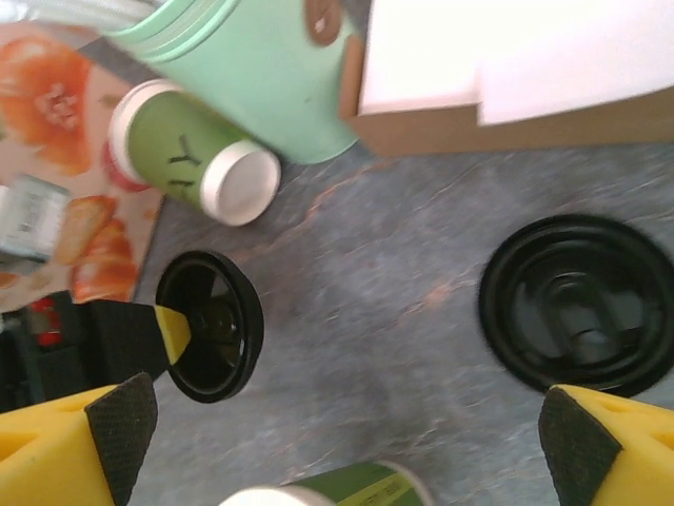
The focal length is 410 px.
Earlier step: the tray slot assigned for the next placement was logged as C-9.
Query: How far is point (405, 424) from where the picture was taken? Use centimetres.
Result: 24.3
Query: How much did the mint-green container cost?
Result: The photo doesn't show what the container cost, so I can't tell.
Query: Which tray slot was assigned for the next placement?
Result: The assigned tray slot was C-9.
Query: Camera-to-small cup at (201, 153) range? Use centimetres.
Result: 28.0
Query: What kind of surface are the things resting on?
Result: A grey, marble-patterned surface
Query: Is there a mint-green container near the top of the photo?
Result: Yes, there is.
